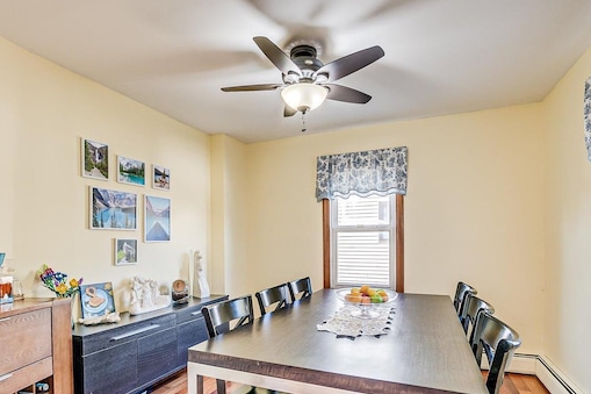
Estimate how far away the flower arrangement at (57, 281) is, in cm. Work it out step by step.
Edge pixels: (36, 274), (79, 289)
Real size ≈ 29.7 cm
Apparent size = sqrt((79 - 36)^2 + (289 - 274)^2) = 46 px
Focal length ≈ 340 px
Depth = focal length * real size / apparent size = 340 * 29.7 / 46 = 219.5 cm
